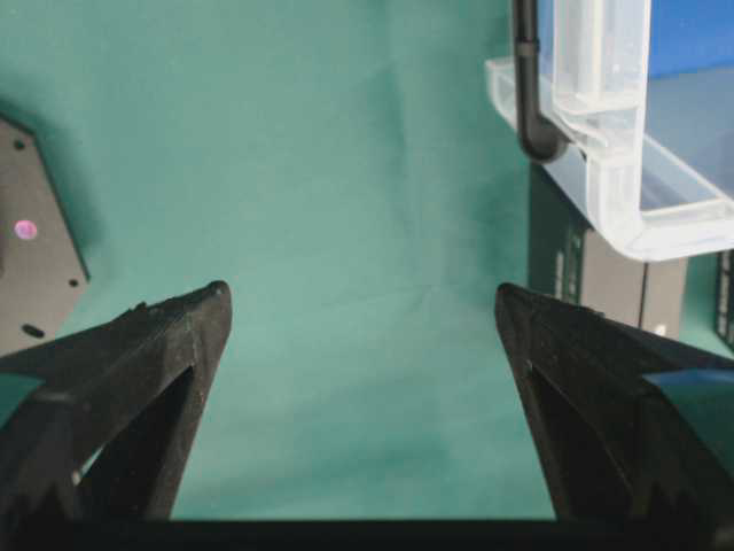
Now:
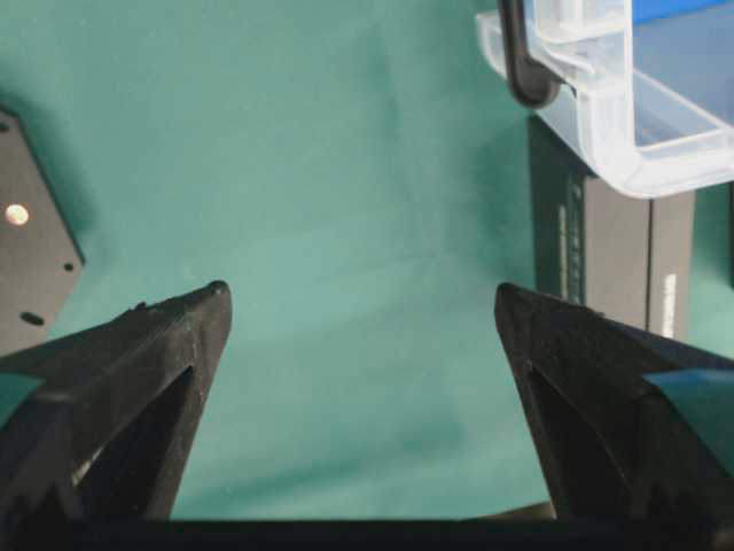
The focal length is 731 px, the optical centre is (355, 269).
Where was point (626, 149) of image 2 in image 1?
[630, 215]
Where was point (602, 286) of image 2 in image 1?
hidden
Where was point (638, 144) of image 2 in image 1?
[641, 208]
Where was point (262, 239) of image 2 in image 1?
[264, 265]
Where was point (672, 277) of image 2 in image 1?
[662, 327]
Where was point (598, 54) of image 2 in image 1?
[611, 127]
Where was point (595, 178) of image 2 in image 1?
[596, 232]
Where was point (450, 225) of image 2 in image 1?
[448, 261]
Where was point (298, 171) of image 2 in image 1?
[305, 202]
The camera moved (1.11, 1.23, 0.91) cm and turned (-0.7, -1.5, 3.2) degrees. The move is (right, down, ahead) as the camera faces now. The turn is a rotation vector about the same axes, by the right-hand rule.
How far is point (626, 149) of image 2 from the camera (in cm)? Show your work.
Match in image 1: (630, 215)
Lens distortion: small
Corrected for the turn = (630, 215) rotated by (0.7, 1.5, -3.2) degrees = (649, 189)
Disparity in y = 189 - 149 = 40 px
Pixels from centre = 189 - 269 = -80 px
Depth = (focal length * move down - pixels from centre * move ahead) / disparity = (731 * 1.23 - (-80) * 0.91) / 40 = (899.13 - (-72.8)) / 40 = 971.93 / 40 = 24.3 cm
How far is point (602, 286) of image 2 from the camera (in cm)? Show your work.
Match in image 1: hidden, so can't triangulate
Depth by eye ~ 35.1 cm
